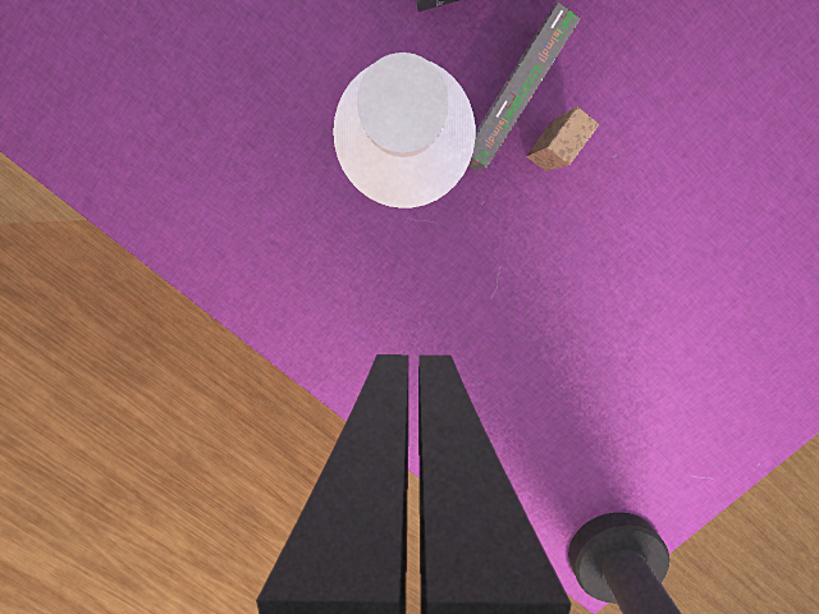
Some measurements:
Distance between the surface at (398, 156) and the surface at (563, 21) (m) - 0.21 metres
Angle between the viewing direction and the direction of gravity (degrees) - 13°
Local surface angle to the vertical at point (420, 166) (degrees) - 27°
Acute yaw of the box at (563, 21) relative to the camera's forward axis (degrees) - 32°
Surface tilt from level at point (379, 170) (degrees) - 63°
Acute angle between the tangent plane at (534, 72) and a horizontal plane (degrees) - 0°
